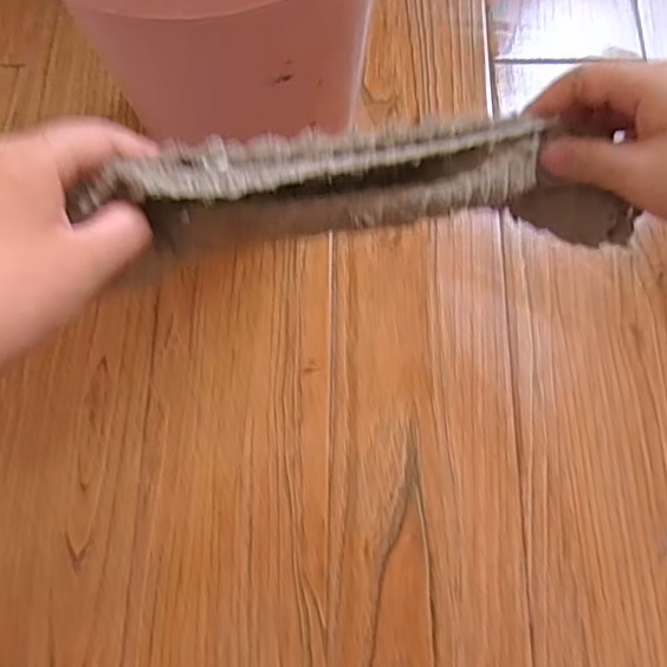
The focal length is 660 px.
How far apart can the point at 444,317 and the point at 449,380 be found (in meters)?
0.056

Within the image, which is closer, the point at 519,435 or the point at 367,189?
the point at 367,189

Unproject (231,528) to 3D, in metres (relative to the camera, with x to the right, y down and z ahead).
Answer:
(-0.080, 0.152, 0.518)

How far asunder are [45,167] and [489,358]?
40.1 centimetres

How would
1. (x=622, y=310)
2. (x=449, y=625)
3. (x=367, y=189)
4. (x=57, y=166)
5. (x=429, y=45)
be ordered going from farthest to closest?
(x=429, y=45), (x=622, y=310), (x=449, y=625), (x=367, y=189), (x=57, y=166)

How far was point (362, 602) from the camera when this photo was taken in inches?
19.71

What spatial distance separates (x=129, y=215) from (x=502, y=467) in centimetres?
37.3

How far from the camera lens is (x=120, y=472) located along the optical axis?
0.534 m

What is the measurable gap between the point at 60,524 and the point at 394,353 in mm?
301

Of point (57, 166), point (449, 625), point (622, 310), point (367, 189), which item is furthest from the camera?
point (622, 310)

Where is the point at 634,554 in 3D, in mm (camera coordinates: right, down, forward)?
(231, 170, 509)

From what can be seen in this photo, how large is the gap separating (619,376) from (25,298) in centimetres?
47.4

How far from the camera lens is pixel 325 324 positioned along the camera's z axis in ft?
1.870

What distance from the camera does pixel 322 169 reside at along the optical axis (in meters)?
0.284

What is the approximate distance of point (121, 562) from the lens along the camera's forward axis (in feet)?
1.679

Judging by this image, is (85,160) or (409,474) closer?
(85,160)

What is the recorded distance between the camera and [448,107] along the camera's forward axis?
2.096 feet

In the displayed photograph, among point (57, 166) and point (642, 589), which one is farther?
point (642, 589)

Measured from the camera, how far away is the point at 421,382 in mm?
554

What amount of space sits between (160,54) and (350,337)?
0.263 m

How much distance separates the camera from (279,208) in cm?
30.3

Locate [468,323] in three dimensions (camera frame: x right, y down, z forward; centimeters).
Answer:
(11.7, -0.9, 56.9)

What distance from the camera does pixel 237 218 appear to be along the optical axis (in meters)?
0.300
